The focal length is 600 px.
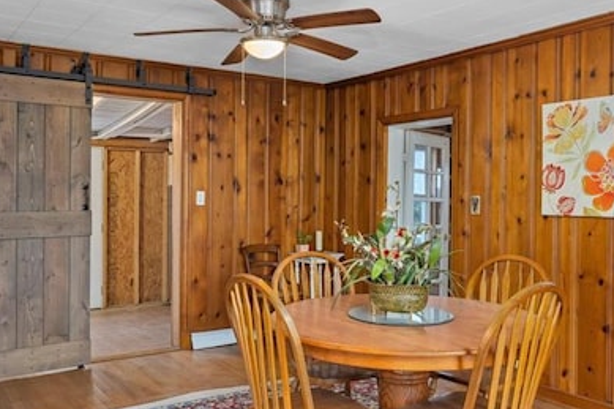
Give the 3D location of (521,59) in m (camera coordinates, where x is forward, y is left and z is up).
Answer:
(4.00, -1.45, 0.98)

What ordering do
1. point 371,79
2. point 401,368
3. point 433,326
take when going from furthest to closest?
point 371,79 > point 433,326 > point 401,368

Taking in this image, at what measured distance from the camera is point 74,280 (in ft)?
15.2

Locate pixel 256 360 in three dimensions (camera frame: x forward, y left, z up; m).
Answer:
(2.26, 0.19, -0.58)

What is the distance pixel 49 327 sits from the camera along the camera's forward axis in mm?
4536

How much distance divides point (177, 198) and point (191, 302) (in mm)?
888

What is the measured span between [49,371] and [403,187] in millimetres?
3147

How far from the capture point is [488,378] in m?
2.71

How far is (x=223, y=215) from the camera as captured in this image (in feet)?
17.4

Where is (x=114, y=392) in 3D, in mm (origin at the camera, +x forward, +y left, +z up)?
(3988, 1247, -1221)

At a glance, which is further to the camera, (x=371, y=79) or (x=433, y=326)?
(x=371, y=79)

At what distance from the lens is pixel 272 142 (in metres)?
5.57

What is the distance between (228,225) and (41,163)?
1.57 m

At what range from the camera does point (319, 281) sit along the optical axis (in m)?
3.63

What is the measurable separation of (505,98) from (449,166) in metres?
1.82

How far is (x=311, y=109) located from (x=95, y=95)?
1.96 meters

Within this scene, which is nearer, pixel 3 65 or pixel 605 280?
pixel 605 280

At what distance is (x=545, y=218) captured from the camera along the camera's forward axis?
382cm

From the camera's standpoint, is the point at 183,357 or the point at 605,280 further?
the point at 183,357

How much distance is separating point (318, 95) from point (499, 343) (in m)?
4.15

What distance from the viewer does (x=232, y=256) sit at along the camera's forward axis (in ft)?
17.6

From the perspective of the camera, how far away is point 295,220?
5692mm

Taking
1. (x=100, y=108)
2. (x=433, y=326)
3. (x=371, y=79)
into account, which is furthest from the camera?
(x=100, y=108)
